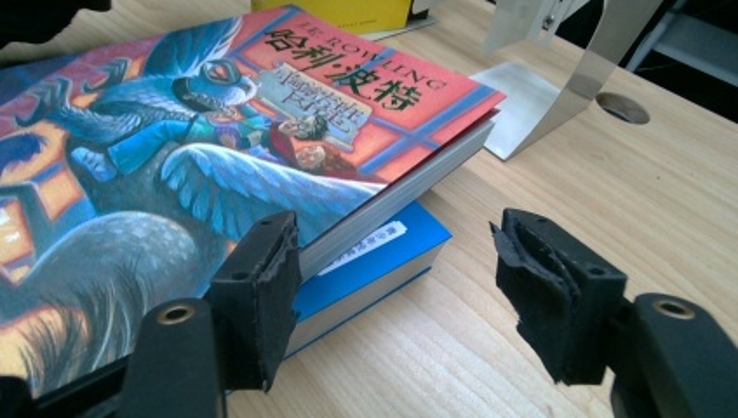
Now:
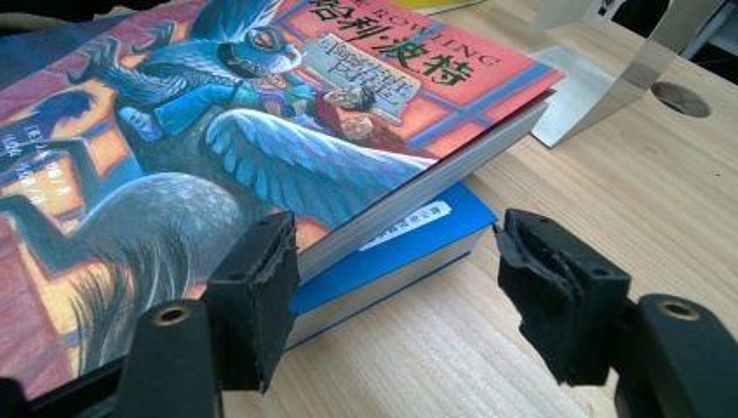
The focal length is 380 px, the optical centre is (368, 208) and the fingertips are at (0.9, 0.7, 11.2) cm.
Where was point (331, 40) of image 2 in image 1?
[285, 70]
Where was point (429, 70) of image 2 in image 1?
[379, 96]
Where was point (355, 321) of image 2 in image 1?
[321, 344]
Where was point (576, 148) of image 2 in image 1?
[529, 160]
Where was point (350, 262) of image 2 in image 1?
[312, 286]
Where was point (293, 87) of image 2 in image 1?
[248, 119]
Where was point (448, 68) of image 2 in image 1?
[397, 94]
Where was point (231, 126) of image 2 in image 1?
[187, 161]
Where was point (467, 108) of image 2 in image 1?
[415, 132]
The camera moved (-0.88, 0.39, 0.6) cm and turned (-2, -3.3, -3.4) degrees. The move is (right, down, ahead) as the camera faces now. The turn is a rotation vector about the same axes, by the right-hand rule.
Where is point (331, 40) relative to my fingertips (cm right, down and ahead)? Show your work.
In image 1: (285, 70)
Lens distortion: small
Corrected for the turn = (285, 70) rotated by (2, 3.3, 3.4) degrees = (315, 52)
Shift in x = 315 − 331 = -16 px
Pixels from centre = 315 − 368 = -53 px
Depth = (focal length × move right − pixels from centre × move ahead) ÷ shift = (380 × (-0.88) − (-53) × 0.6) ÷ (-16) = (-334.4 − (-31.8)) ÷ (-16) = -302.6 ÷ (-16) = 18.9 cm
Right of the camera = (x − centre x) × depth ÷ focal length = (331 − 368) × 18.9 ÷ 380 = -1.8 cm
Down from the camera = (y − centre y) × depth ÷ focal length = (40 − 208) × 18.9 ÷ 380 = -8.4 cm
From the fingertips = (right, down, depth) − fingertips = (-1.8, -8.4, 18.9) − (0.9, 0.7, 11.2) = (-2.7, -9.1, 7.7) cm
Between the fingers? no
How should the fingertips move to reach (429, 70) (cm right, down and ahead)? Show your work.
In image 1: (379, 96)
Lens distortion: small
Corrected for the turn = (379, 96) rotated by (2, 3.3, 3.4) degrees = (408, 82)
Shift in x = 408 − 429 = -21 px
Pixels from centre = 408 − 368 = 40 px
Depth = (focal length × move right − pixels from centre × move ahead) ÷ shift = (380 × (-0.88) − 40 × 0.6) ÷ (-21) = (-334.4 − 24) ÷ (-21) = -358.4 ÷ (-21) = 17.1 cm
Right of the camera = (x − centre x) × depth ÷ focal length = (429 − 368) × 17.1 ÷ 380 = 2.7 cm
Down from the camera = (y − centre y) × depth ÷ focal length = (70 − 208) × 17.1 ÷ 380 = -6.2 cm
From the fingertips = (right, down, depth) − fingertips = (2.7, -6.2, 17.1) − (0.9, 0.7, 11.2) = (1.8, -6.9, 5.9) cm
Between the fingers? no
